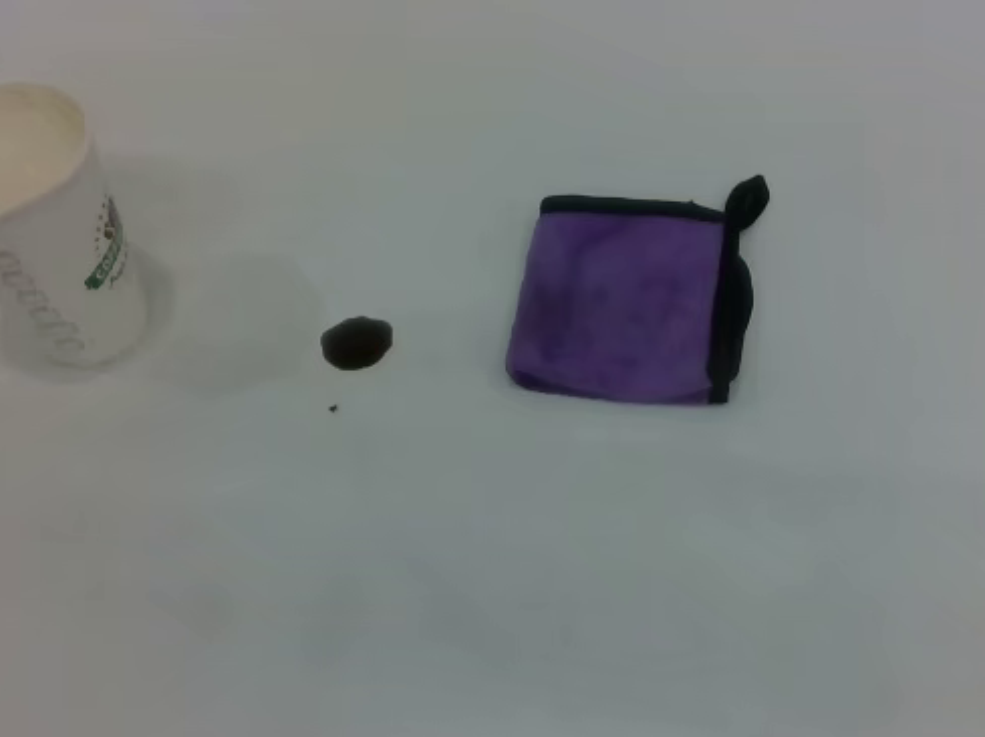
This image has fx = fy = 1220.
Prompt: Answer true or false: the stain would be the shorter one if set beside the rag.
Response: True

Prompt: With 12 o'clock as straight ahead, which is closer to the direction of the cup for a viewer in front of the camera looking back at it: 3 o'clock or 9 o'clock?
Response: 3 o'clock

Prompt: In a mirrored, selfie-style preview of this shot, which way from the rag is the cup: left or right?
Response: Right

Prompt: At the same range, which of the stain or the rag would return more points to a depth camera?
Response: The rag

Prompt: Pulling a blind down over this picture from the top, which disappears first: the stain or the cup?
Response: The cup

Prompt: Reading the picture like a line of English text, which of the stain or the rag would you reach last?
Response: The rag

